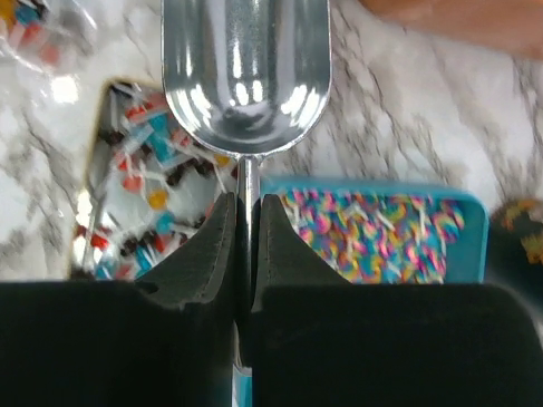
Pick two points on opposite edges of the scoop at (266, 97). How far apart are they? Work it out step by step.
True size ≈ 5.2 cm
Edge pixels: (166, 97), (329, 97)
Size in the image = 329 - 166 = 163 px
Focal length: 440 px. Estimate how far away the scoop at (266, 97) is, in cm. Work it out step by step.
Depth = focal length · true size / size in the image = 440 · 5.2 / 163 = 14.0 cm
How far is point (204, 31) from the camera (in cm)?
13.6
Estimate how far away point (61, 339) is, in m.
0.032
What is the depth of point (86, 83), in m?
0.336
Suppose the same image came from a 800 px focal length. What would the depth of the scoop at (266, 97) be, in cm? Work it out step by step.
Depth = focal length · true size / size in the image = 800 · 5.2 / 163 = 25.5 cm
